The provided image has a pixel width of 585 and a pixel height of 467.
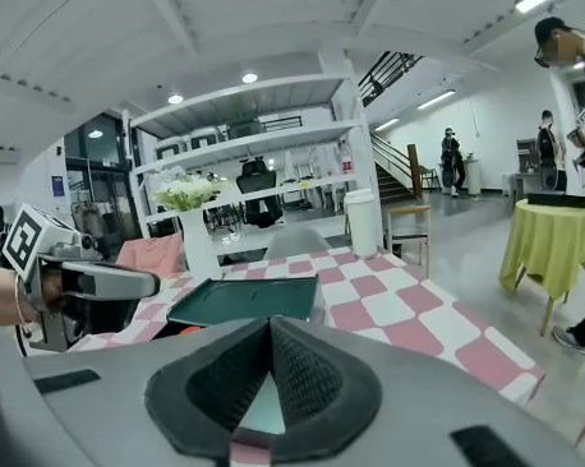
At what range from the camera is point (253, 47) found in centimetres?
165.8

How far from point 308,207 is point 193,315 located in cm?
631.1

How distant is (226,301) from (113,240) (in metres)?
6.231

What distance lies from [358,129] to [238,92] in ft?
3.891

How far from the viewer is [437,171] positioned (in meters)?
4.427

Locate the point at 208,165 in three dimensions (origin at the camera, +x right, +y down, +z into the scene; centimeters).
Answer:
(-91.2, -75.2, 192.2)

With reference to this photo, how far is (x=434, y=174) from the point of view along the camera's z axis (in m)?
4.559

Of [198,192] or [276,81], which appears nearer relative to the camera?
[198,192]

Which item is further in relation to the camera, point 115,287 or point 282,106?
point 282,106

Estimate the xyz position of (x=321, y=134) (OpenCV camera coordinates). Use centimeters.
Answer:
(27.0, -87.9, 160.5)

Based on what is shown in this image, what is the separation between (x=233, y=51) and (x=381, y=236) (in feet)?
8.421

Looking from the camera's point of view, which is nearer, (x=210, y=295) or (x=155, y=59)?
(x=210, y=295)

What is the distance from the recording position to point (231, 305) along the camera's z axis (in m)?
0.308

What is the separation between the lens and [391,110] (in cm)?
461.3

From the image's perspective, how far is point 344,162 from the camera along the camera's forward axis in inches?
68.06

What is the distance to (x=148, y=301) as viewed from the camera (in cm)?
48.2

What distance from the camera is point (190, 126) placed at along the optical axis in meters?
1.701

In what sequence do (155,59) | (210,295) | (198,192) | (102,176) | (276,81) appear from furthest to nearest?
(102,176), (155,59), (276,81), (198,192), (210,295)

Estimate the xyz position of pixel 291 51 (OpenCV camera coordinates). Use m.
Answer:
(0.048, -2.196, 1.795)

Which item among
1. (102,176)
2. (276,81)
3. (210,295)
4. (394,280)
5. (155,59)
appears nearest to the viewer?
(210,295)

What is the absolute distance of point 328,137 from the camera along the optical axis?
1769mm

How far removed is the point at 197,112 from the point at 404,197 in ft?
14.937

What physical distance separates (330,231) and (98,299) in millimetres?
1620
